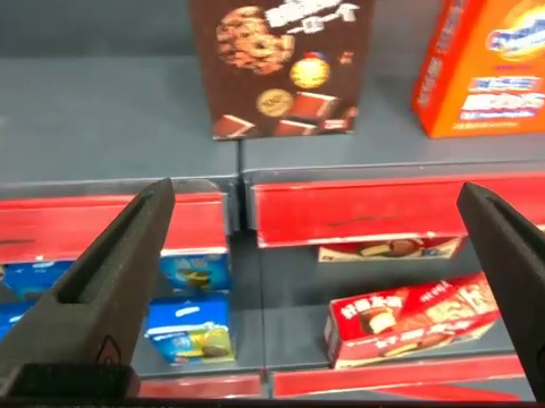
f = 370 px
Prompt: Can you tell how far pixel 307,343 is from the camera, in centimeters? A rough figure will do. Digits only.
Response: 56

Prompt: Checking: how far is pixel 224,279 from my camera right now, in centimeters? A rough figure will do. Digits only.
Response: 58

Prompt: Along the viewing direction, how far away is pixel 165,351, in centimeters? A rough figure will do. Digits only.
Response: 50

